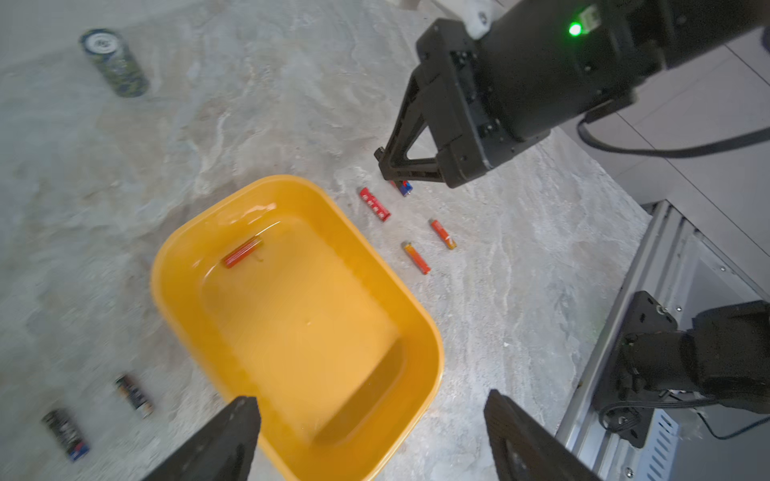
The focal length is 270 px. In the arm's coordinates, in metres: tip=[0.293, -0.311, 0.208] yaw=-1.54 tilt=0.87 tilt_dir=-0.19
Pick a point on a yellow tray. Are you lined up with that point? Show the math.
Yellow tray: at (306, 329)
Where the gripper would land, going straight down: (329, 377)
Offset right in the picture ≈ -0.026 m
Offset up in the picture ≈ 0.043 m
Picture right, in the arm's axes = (cos(yaw), sin(yaw)) = (cos(-1.54), sin(-1.54)) = (0.031, -1.000)
Picture up, in the arm's axes = (-sin(yaw), cos(yaw)) = (1.000, 0.031)
Move = offset right × picture right + offset up × picture up = -0.026 × (0.031, -1.000) + 0.043 × (1.000, 0.031) = (0.042, 0.027) m
Goal = tip + move = (0.293, -0.311) + (0.042, 0.027) = (0.335, -0.284) m
Length of the move = √(0.042² + 0.027²) = 0.050 m
Lined up (within 0.02 m)? 0.050 ≥ 0.02, so no
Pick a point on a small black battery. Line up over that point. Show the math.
Small black battery: at (129, 391)
Where the gripper would land, going straight down: (329, 377)
Offset right in the picture ≈ -0.166 m
Offset up in the picture ≈ -0.008 m
Picture right, in the arm's axes = (cos(yaw), sin(yaw)) = (cos(-1.54), sin(-1.54)) = (0.031, -1.000)
Picture up, in the arm's axes = (-sin(yaw), cos(yaw)) = (1.000, 0.031)
Move = offset right × picture right + offset up × picture up = -0.166 × (0.031, -1.000) + (-0.008) × (1.000, 0.031) = (-0.013, 0.166) m
Goal = tip + move = (0.293, -0.311) + (-0.013, 0.166) = (0.280, -0.145) m
Length of the move = √((-0.013)² + 0.166²) = 0.167 m
Lined up already (within 0.02 m)? 0.167 ≥ 0.02, so no
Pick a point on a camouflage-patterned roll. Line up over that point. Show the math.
Camouflage-patterned roll: at (105, 47)
Where the gripper would land, going straight down: (329, 377)
Offset right in the picture ≈ -0.245 m
Offset up in the picture ≈ 0.294 m
Picture right, in the arm's axes = (cos(yaw), sin(yaw)) = (cos(-1.54), sin(-1.54)) = (0.031, -1.000)
Picture up, in the arm's axes = (-sin(yaw), cos(yaw)) = (1.000, 0.031)
Move = offset right × picture right + offset up × picture up = -0.245 × (0.031, -1.000) + 0.294 × (1.000, 0.031) = (0.286, 0.254) m
Goal = tip + move = (0.293, -0.311) + (0.286, 0.254) = (0.579, -0.057) m
Length of the move = √(0.286² + 0.254²) = 0.383 m
Lined up already (within 0.02 m)? 0.383 ≥ 0.02, so no
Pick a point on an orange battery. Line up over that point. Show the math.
Orange battery: at (410, 249)
Where the gripper would land, going straight down: (329, 377)
Offset right in the picture ≈ 0.091 m
Offset up in the picture ≈ 0.133 m
Picture right, in the arm's axes = (cos(yaw), sin(yaw)) = (cos(-1.54), sin(-1.54)) = (0.031, -1.000)
Picture up, in the arm's axes = (-sin(yaw), cos(yaw)) = (1.000, 0.031)
Move = offset right × picture right + offset up × picture up = 0.091 × (0.031, -1.000) + 0.133 × (1.000, 0.031) = (0.136, -0.087) m
Goal = tip + move = (0.293, -0.311) + (0.136, -0.087) = (0.429, -0.398) m
Length of the move = √(0.136² + (-0.087)²) = 0.161 m
Lined up already (within 0.02 m)? 0.161 ≥ 0.02, so no
